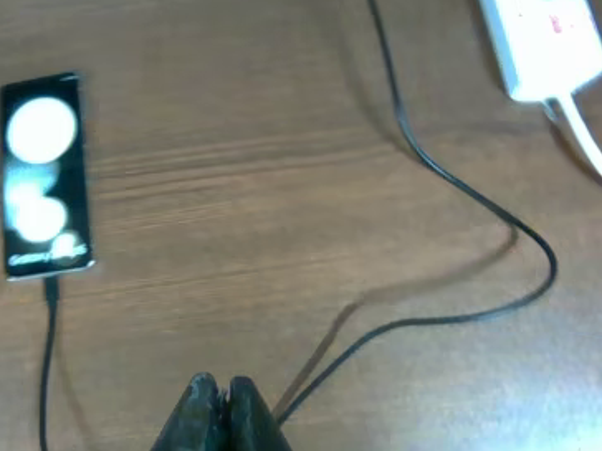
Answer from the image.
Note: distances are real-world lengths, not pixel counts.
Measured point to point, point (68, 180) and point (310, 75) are 8.3 inches apart.
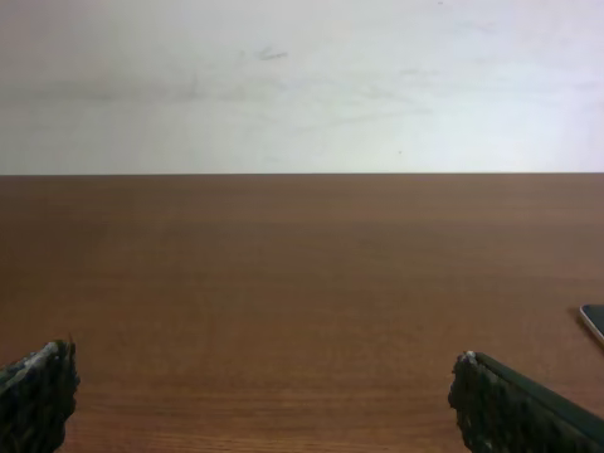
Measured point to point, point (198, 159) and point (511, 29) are 17.8 inches apart.
